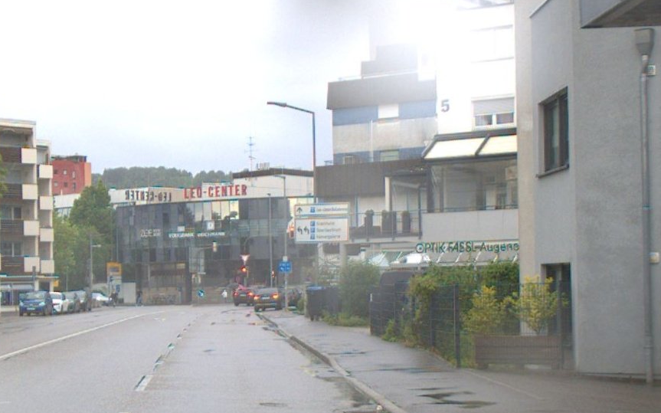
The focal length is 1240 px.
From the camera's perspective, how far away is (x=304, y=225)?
167ft

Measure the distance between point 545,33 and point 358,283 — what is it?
23.7 metres

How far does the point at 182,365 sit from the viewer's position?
2208 cm

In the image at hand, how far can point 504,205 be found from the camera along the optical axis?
2092 inches

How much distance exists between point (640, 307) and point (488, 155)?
33446 millimetres

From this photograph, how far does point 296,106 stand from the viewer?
50.7 meters

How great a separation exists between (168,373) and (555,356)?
6.47 meters

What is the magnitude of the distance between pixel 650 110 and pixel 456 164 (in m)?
33.8

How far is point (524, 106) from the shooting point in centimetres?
2534

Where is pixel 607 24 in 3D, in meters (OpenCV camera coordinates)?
(2.07, -1.30, 9.61)

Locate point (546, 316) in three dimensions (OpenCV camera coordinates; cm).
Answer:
(362, 178, 2122)

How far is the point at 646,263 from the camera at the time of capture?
20.3 m

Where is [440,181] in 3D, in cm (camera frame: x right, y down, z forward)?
(470, -103, 5424)

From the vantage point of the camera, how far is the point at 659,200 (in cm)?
2026

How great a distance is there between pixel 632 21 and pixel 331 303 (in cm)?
3849

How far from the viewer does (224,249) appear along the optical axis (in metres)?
50.4

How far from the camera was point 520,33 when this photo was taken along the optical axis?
25.4 metres
